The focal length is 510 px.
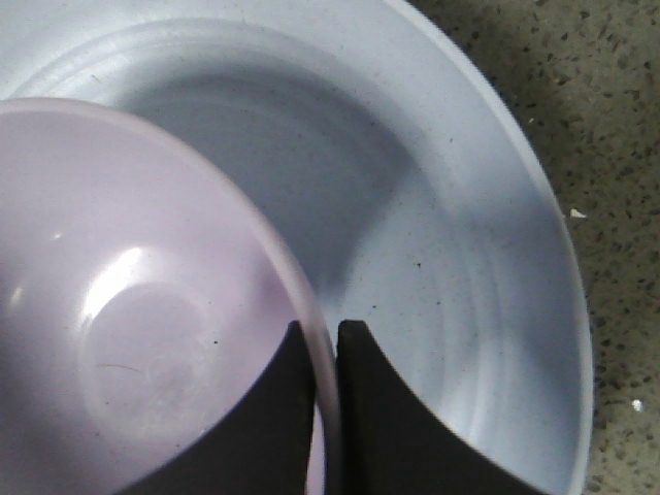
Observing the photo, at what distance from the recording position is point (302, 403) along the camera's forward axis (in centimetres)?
8.2

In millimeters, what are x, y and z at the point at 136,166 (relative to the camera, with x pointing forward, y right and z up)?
(127, -48, 16)

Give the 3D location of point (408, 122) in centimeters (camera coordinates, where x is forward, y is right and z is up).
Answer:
(13.2, 2.0, 2.8)

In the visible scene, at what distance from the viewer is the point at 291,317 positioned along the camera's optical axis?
0.13 meters

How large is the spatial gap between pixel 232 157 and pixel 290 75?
29 millimetres

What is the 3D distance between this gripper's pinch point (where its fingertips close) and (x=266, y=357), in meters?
0.03

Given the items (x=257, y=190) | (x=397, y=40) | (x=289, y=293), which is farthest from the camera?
(x=257, y=190)

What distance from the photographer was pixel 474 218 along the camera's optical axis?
12.8 centimetres

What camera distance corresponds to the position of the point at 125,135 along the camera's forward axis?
112 millimetres

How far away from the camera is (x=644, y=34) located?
136 mm

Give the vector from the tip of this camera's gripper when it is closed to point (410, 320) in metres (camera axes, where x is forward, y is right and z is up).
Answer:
(0.019, 0.022, 0.006)

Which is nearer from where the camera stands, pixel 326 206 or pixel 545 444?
pixel 545 444

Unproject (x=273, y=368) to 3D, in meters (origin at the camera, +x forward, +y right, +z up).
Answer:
(0.093, -0.010, -0.025)

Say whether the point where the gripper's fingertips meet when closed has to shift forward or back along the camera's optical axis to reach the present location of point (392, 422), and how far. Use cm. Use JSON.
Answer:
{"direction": "back", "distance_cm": 4.4}

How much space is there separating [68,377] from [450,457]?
5.35 inches

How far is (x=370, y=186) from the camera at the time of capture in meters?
0.14

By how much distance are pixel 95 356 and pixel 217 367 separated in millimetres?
41

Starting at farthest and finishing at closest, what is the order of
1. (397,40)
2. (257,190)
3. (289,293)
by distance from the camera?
(257,190)
(397,40)
(289,293)

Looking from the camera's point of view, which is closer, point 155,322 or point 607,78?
point 607,78

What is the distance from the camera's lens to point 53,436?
0.16 metres

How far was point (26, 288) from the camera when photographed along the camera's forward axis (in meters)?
0.15

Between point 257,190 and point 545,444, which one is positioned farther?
point 257,190

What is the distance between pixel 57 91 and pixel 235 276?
3.25 inches

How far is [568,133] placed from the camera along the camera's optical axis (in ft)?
0.46

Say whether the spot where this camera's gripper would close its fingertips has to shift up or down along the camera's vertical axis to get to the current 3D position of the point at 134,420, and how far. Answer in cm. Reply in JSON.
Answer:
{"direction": "down", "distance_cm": 2.8}

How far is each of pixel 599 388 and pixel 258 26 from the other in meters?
0.13
